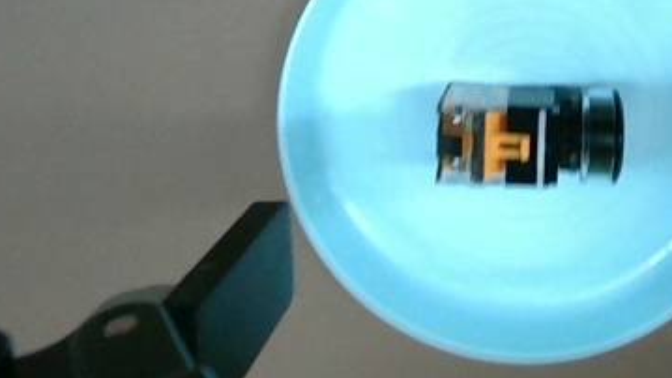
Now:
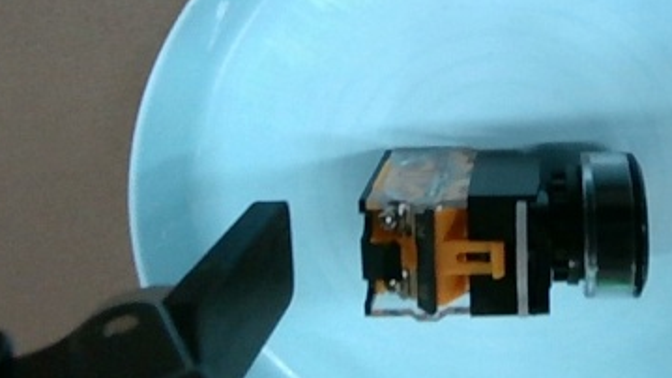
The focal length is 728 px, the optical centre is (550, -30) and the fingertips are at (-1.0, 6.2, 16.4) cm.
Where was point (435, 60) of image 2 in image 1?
[485, 22]
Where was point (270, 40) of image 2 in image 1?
[375, 2]
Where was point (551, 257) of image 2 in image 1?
[559, 149]
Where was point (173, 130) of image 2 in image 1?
[307, 63]
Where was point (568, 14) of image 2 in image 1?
out of view
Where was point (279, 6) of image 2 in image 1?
out of view
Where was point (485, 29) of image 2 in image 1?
[520, 2]
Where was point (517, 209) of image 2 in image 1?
[540, 115]
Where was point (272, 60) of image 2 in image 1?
[375, 17]
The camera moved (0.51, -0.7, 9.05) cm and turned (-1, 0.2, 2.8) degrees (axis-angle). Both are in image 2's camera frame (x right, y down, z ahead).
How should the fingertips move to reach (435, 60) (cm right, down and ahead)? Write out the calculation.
Match in image 1: (485, 22)
Lens distortion: small
With the camera's turn undone = (485, 22) rotated by (1, -0.2, -2.8) degrees = (485, 12)
Shift in x = 485 − 435 = 50 px
Pixels from centre = 485 − 550 = -65 px
Depth = (focal length × move right − pixels from centre × move ahead) / shift = (728 × 0.51 − (-65) × 9.05) / 50 = (371.28 − (-588.25)) / 50 = 959.53 / 50 = 19.2 cm
Right of the camera = (x − centre x) × depth / focal length = (435 − 550) × 19.2 / 728 = -3.0 cm
Down from the camera = (y − centre y) × depth / focal length = (60 − (-30)) × 19.2 / 728 = 2.4 cm
From the fingertips = (right, down, depth) − fingertips = (-3.0, 2.4, 19.2) − (-1.0, 6.2, 16.4) = (-2.0, -3.8, 2.8) cm
Would closing now pinch that exact spot? no
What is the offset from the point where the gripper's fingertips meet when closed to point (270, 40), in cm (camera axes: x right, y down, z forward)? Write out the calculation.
Match in image 1: (375, 2)
Lens distortion: small
With the camera's turn undone = (375, 2) rotated by (1, -0.2, -2.8) degrees = (374, -2)
Shift in x = 374 − 270 = 104 px
Pixels from centre = 374 − 550 = -176 px
Depth = (focal length × move right − pixels from centre × move ahead) / shift = (728 × 0.51 − (-176) × 9.05) / 104 = (371.28 − (-1592.8)) / 104 = 1964.08 / 104 = 18.9 cm
Right of the camera = (x − centre x) × depth / focal length = (270 − 550) × 18.9 / 728 = -7.3 cm
Down from the camera = (y − centre y) × depth / focal length = (40 − (-30)) × 18.9 / 728 = 1.8 cm
From the fingertips = (right, down, depth) − fingertips = (-7.3, 1.8, 18.9) − (-1.0, 6.2, 16.4) = (-6.3, -4.4, 2.5) cm
Would closing now pinch that exact spot? no
